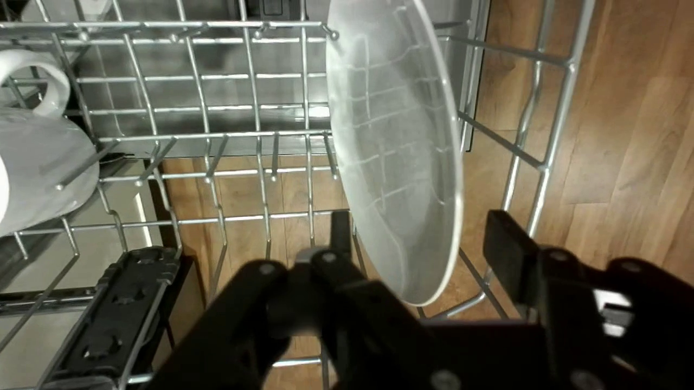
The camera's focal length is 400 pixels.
the spot at (90,313) depth (from camera)	0.295 meters
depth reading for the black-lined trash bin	Can't see any black-lined trash bin
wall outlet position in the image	Not in view
white mug (x, y)	(46,156)
